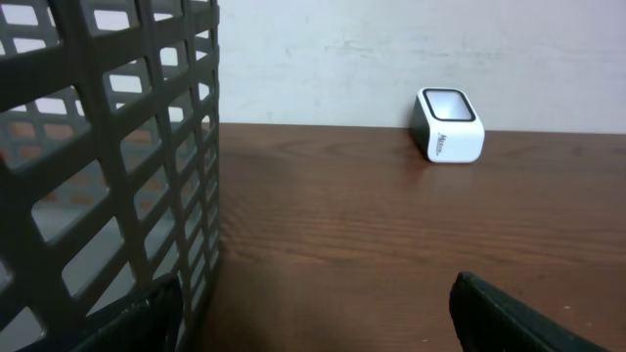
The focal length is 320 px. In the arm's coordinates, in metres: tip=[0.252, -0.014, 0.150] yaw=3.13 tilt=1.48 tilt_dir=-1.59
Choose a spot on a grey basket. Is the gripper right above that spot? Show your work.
Grey basket: at (110, 117)
Going straight down, the gripper lands: below the picture
Gap right in the picture ≈ -0.067 m
Gap up in the picture ≈ 0.032 m
Picture right, in the arm's axes = (cos(yaw), sin(yaw)) = (cos(3.13), sin(3.13)) = (-1.000, 0.012)
Picture up, in the arm's axes = (-sin(yaw), cos(yaw)) = (-0.012, -1.000)
Move = gap right × picture right + gap up × picture up = -0.067 × (-1.000, 0.012) + 0.032 × (-0.012, -1.000) = (0.067, -0.033) m
New position = tip + move = (0.252, -0.014) + (0.067, -0.033) = (0.319, -0.047) m
Length of the move = √(0.067² + (-0.033)²) = 0.075 m
Lined up (within 0.02 m)? 0.075 ≥ 0.02, so no
